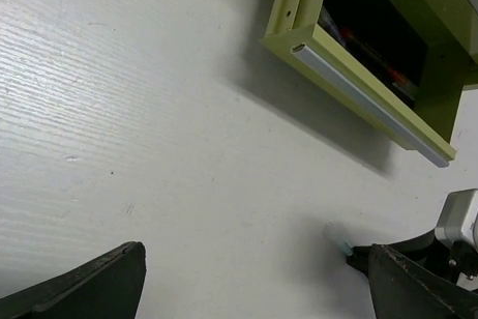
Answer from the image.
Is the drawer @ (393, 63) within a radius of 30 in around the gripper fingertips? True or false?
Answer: True.
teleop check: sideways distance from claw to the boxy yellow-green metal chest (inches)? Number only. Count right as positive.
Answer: 5.2
